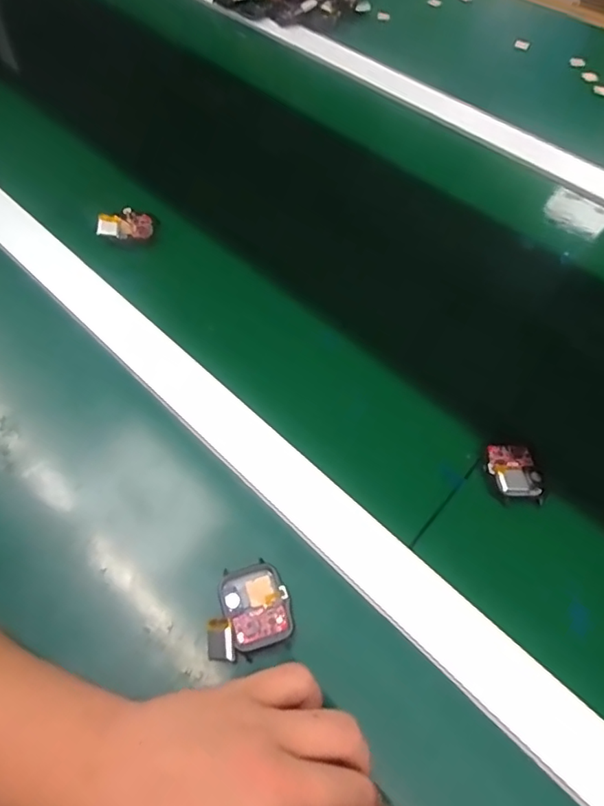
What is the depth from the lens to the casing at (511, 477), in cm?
35.2
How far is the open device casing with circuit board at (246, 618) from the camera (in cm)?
30.2
